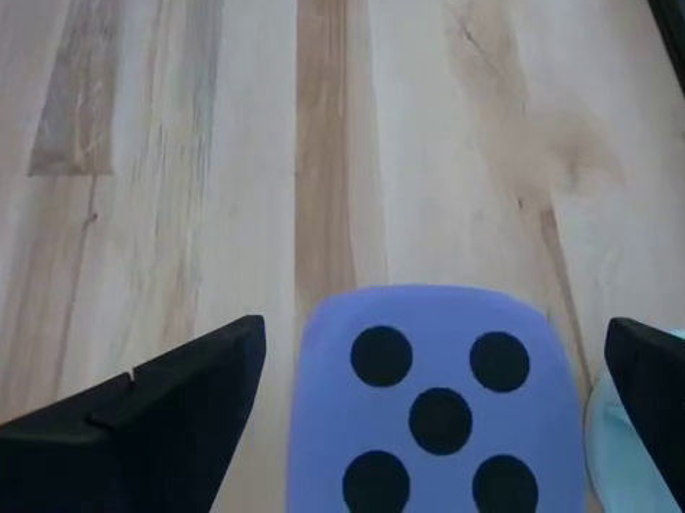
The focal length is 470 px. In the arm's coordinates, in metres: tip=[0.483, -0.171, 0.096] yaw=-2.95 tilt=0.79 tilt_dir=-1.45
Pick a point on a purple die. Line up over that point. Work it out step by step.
Purple die: at (437, 428)
Where the gripper would land: (426, 355)
Error right in the image ~ 0.002 m
Error up in the image ~ -0.019 m
Image right, in the arm's axes = (cos(yaw), sin(yaw)) = (cos(-2.95), sin(-2.95)) = (-0.982, -0.190)
Image up, in the arm's axes = (-sin(yaw), cos(yaw)) = (0.190, -0.982)
Move = error right * image right + error up * image up = 0.002 * (-0.982, -0.190) + (-0.019) * (0.190, -0.982) = (-0.006, 0.018) m
Target = tip + move = (0.483, -0.171) + (-0.006, 0.018) = (0.477, -0.153) m
Length of the move = sqrt((-0.006)**2 + 0.018**2) = 0.019 m
Lined up before the move (within 0.02 m)? 0.019 < 0.02, so yes
